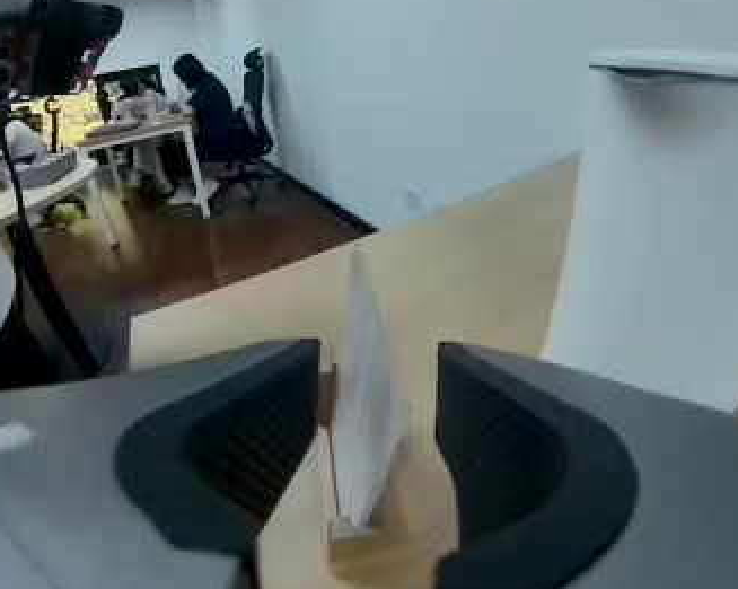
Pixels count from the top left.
Prompt: Compare the depth of point column 445, row 46 and point column 545, row 271; which is closer to the camera?
Response: Point column 545, row 271.

Prompt: Compute the norm of the vector from point column 639, row 12 to point column 337, row 71. Write numbers in words.
Response: Fifty-seven inches.

Prompt: Tell me the distance from the viewpoint to point column 610, row 190. Write numbers in words.
Response: Five inches.

Prompt: What's the front-to-back distance from point column 639, row 12 to point column 567, row 77, relative to the camera? Write numbers in words.
Response: Nine inches.

